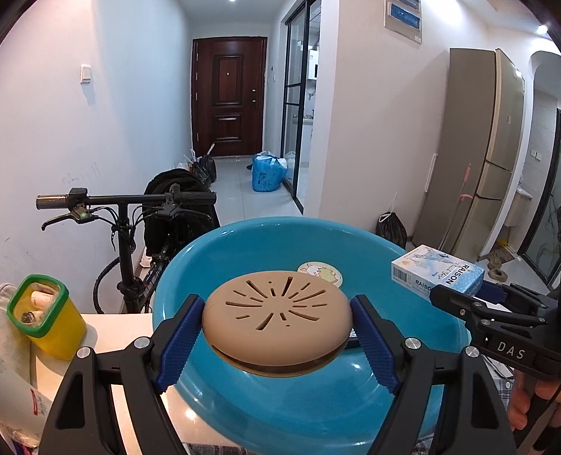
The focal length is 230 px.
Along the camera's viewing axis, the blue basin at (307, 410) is 17.7 cm out.
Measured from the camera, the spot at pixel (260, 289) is 11.5 cm away.
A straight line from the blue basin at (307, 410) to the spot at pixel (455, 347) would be 17.2 cm long.
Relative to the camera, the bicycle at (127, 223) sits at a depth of 45.1 cm.
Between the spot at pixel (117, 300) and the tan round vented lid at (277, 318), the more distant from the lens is the spot at pixel (117, 300).
